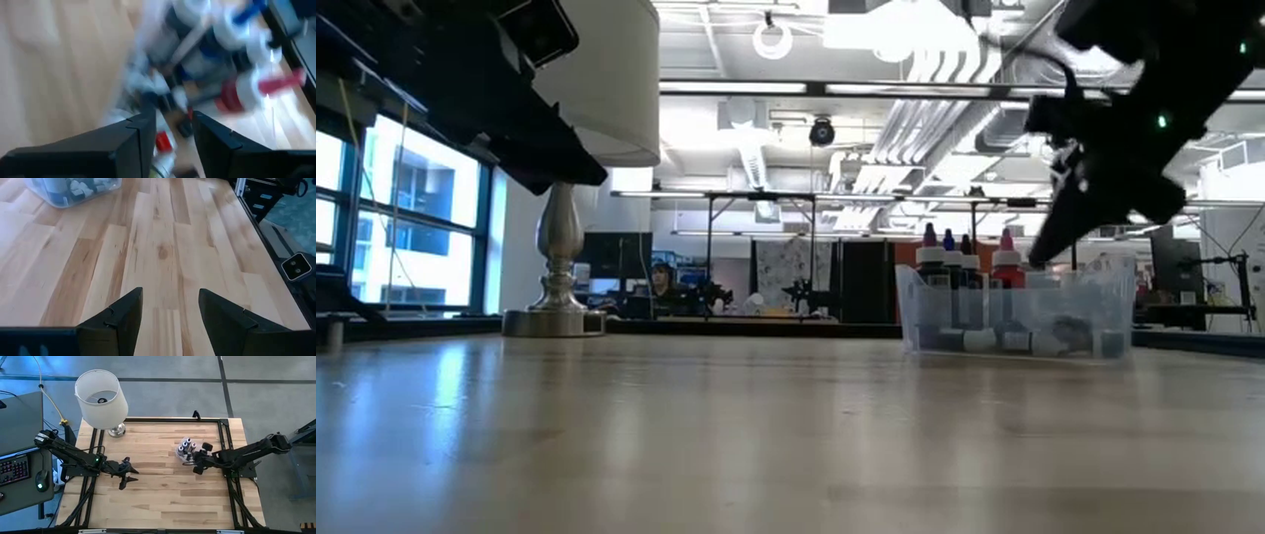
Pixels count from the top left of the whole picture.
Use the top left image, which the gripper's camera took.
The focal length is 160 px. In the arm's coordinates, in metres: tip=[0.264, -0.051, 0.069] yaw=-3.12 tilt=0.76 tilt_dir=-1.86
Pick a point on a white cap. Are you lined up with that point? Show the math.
White cap: pixel (250, 90)
Where the gripper would land if lowered vertically: (150, 129)
Error right in the image ≈ 0.053 m
Error up in the image ≈ 0.020 m
Image right, in the arm's axes = (cos(yaw), sin(yaw)) = (cos(-3.12), sin(-3.12)) = (-1.000, -0.022)
Image up, in the arm's axes = (-sin(yaw), cos(yaw)) = (0.022, -1.000)
Move = error right · image right + error up · image up = 0.053 · (-1.000, -0.022) + 0.020 · (0.022, -1.000) = (-0.053, -0.021) m
Goal = tip + move = (0.264, -0.051) + (-0.053, -0.021) = (0.211, -0.072) m
Distance to move = √((-0.053)² + (-0.021)²) = 0.057 m
Lined up (within 0.02 m)? 0.057 ≥ 0.02, so no
